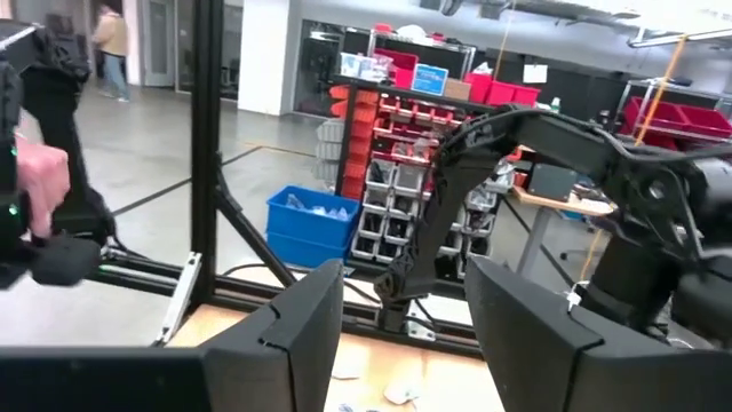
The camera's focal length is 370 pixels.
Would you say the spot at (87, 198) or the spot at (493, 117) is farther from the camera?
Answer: The spot at (87, 198)
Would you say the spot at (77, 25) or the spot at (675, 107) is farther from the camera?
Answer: The spot at (77, 25)
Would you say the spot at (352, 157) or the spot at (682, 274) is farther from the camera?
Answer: The spot at (352, 157)
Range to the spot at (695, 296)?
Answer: 0.275 m
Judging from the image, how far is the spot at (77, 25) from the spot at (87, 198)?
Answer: 5.919 m
